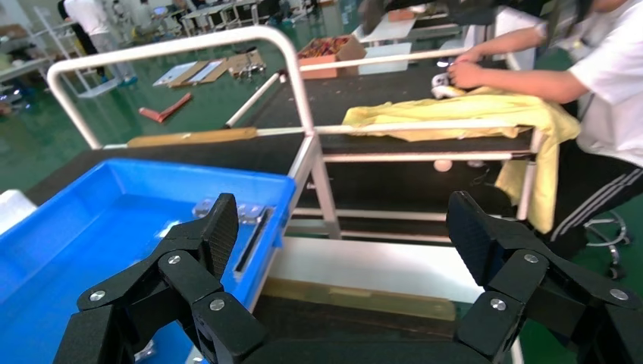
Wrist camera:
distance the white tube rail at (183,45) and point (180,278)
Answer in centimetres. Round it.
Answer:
72 centimetres.
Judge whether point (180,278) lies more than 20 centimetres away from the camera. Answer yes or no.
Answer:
No.
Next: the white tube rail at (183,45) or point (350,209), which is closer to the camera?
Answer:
The white tube rail at (183,45).
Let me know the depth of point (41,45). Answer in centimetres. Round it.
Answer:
505 centimetres.
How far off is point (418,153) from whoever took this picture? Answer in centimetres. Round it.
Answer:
101 centimetres.
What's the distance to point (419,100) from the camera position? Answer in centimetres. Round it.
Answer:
124 centimetres.
